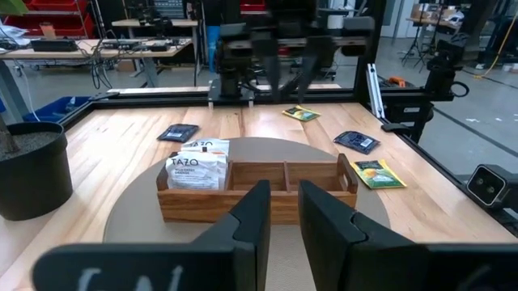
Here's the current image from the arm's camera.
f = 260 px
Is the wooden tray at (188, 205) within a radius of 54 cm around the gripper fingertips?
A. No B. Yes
B
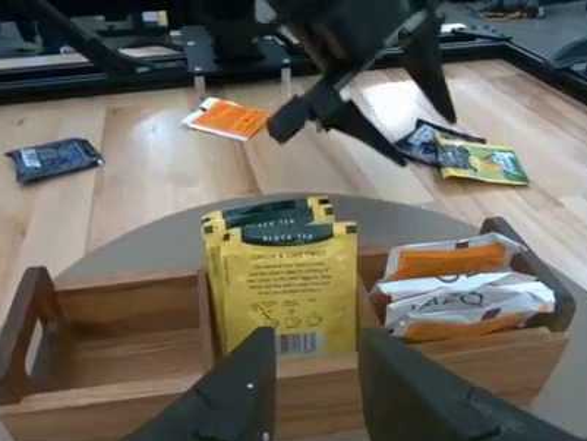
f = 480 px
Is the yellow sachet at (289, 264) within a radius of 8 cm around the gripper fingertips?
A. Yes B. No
B
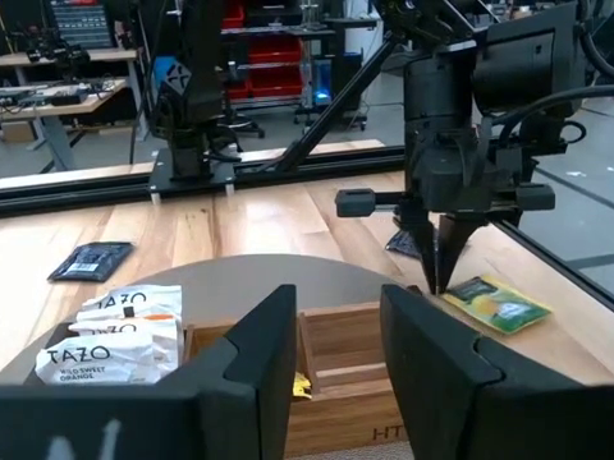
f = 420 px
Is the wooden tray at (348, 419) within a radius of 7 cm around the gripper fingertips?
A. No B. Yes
A
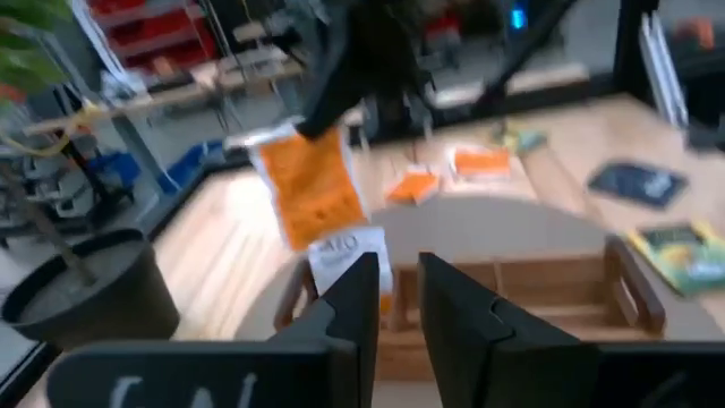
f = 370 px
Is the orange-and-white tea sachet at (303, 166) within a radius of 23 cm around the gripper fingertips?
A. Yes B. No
A
